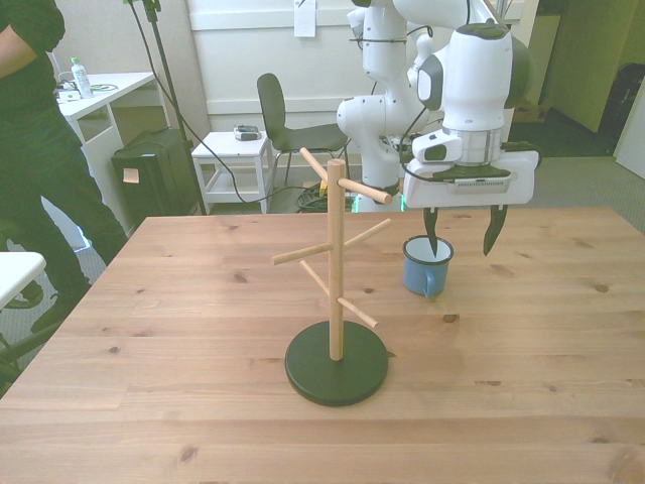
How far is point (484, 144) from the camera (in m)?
0.560
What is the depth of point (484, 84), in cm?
52.2
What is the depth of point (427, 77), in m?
0.599
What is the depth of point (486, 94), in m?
0.527
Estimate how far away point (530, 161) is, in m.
0.591
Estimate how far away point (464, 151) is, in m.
0.569
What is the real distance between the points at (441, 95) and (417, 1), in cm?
23.6
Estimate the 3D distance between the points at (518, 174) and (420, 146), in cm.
15.7
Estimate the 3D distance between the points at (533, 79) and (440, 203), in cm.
23.5
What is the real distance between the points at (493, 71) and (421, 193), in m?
0.195
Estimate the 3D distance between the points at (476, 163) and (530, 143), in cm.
8.9
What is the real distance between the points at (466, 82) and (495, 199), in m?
0.191
